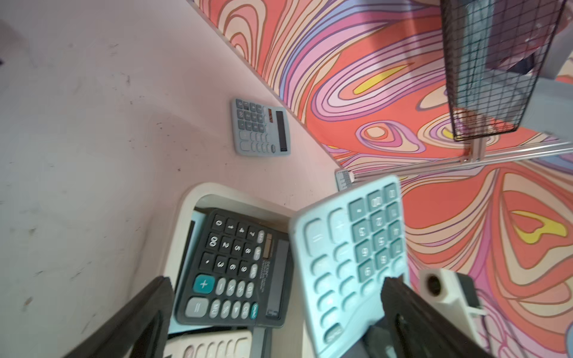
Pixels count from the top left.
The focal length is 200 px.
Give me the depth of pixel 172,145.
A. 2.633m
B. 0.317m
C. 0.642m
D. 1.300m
B.
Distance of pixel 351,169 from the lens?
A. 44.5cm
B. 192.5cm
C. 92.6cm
C.
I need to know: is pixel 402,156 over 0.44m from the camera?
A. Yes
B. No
A.
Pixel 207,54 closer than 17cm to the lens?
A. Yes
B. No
B.
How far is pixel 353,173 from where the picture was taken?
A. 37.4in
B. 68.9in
A.
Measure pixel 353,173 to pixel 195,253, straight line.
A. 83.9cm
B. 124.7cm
A.
